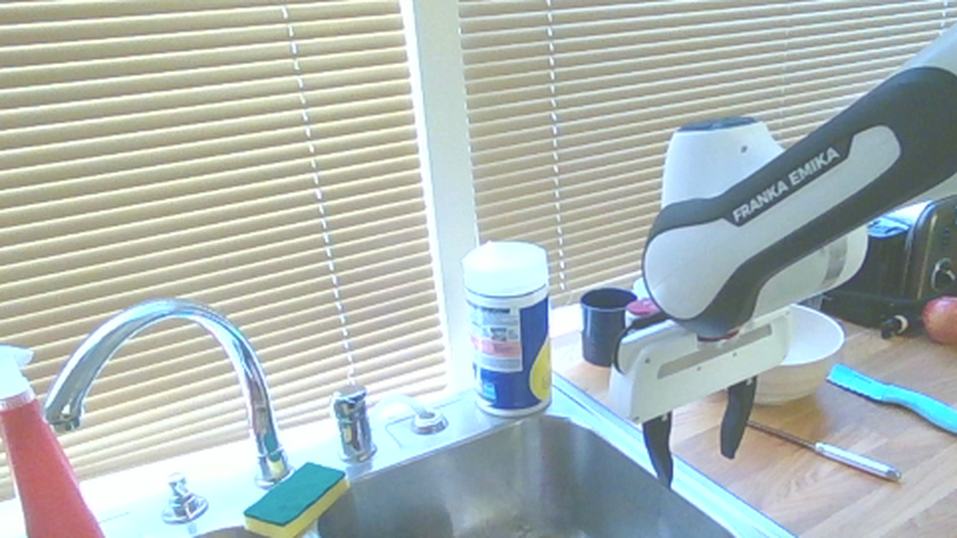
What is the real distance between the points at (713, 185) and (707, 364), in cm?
17.8
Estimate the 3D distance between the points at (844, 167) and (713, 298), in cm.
12.6
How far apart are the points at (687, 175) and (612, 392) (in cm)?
20.4
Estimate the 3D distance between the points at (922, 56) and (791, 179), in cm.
9.3
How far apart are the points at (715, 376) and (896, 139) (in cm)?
35.0
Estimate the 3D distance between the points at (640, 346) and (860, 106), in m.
0.299
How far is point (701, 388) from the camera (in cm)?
72.7
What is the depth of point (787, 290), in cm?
55.5
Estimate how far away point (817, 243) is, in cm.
46.9
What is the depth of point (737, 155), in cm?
61.4
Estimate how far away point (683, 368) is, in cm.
70.6
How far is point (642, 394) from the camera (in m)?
0.689
